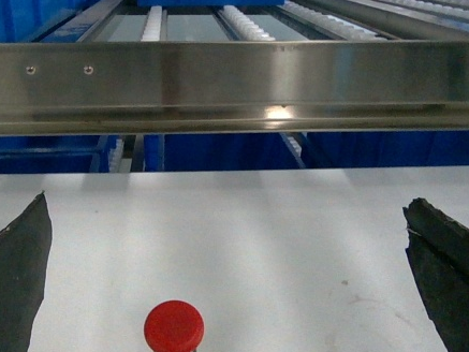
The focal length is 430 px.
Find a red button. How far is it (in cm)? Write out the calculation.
Pixel: (175, 328)
Opposite edges: (144, 337), (203, 337)
Size in pixels = 203 − 144 = 59 px
Real size ≈ 3.6 cm
Distance = focal length × real size ÷ size in pixels = 430 × 3.6 ÷ 59 = 26.2 cm
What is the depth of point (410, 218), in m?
0.10
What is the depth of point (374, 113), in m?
0.45
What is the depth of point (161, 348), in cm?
26.0
